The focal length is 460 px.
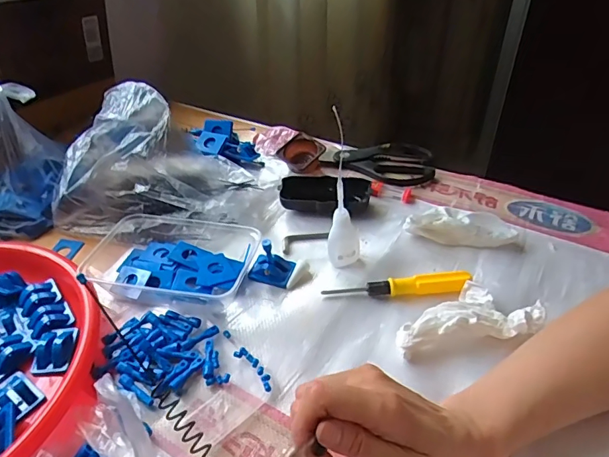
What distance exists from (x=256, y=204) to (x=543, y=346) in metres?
0.334

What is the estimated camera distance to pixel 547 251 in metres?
0.514

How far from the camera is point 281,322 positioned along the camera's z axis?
0.438 meters

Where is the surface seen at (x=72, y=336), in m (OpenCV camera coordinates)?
(-0.218, 0.102, 0.417)

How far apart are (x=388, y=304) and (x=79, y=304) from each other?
0.304 meters

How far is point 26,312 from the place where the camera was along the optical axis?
441 mm

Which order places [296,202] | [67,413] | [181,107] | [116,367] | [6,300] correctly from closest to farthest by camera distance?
[67,413], [116,367], [6,300], [296,202], [181,107]

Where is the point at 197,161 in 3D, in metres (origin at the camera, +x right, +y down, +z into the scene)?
(-0.145, -0.091, 0.614)

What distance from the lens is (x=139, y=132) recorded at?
1.736ft

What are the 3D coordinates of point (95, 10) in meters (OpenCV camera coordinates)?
(-0.334, -0.348, 0.710)

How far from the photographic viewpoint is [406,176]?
2.071 feet

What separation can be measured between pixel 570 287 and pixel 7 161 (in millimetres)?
636

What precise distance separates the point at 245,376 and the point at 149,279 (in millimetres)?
151

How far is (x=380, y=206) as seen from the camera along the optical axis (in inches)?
22.78

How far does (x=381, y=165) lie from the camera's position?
2.102 ft

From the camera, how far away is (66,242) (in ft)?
1.775

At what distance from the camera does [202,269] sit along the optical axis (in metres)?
0.479

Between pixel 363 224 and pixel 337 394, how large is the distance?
30.8 centimetres

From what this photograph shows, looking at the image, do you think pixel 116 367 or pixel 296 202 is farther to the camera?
pixel 296 202

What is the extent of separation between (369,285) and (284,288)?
0.085 metres

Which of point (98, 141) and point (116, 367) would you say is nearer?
point (116, 367)

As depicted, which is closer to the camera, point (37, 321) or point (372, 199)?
point (37, 321)

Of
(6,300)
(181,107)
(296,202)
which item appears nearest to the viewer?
(6,300)
